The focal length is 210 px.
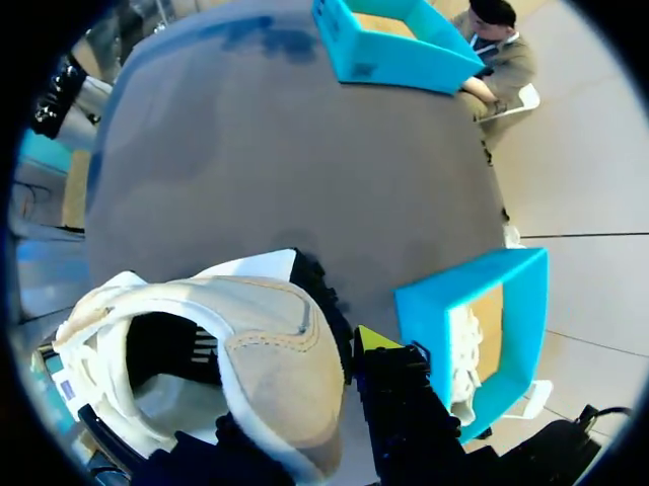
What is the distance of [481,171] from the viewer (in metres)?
0.39

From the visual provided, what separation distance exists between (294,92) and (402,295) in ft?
1.32

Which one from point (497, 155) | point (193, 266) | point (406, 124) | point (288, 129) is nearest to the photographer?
point (193, 266)

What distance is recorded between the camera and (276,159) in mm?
306

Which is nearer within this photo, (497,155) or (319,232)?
(319,232)

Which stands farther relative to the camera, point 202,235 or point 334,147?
point 334,147

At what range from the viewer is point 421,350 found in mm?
277

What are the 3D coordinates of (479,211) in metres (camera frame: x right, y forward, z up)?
(0.305, 0.389, 0.083)

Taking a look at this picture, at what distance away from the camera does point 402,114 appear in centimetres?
35.1

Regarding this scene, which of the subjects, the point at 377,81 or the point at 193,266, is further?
the point at 377,81

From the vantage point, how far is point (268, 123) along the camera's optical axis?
0.30 m

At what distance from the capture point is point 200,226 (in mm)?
283

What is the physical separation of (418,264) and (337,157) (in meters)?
0.23

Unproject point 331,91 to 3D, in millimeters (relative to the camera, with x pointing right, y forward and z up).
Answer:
(-15, 322, 296)

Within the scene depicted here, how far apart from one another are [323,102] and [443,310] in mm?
379

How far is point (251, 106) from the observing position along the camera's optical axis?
0.966 ft

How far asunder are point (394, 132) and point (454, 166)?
0.15m

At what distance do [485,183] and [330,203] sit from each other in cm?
37.0

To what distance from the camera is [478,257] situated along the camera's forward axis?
386 mm

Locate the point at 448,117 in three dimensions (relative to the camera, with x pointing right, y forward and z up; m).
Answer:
(0.253, 0.377, 0.303)

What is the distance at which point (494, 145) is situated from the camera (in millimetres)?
1167

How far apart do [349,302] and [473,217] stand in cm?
31.1

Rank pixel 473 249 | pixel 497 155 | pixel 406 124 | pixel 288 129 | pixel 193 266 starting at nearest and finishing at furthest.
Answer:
1. pixel 193 266
2. pixel 288 129
3. pixel 406 124
4. pixel 473 249
5. pixel 497 155
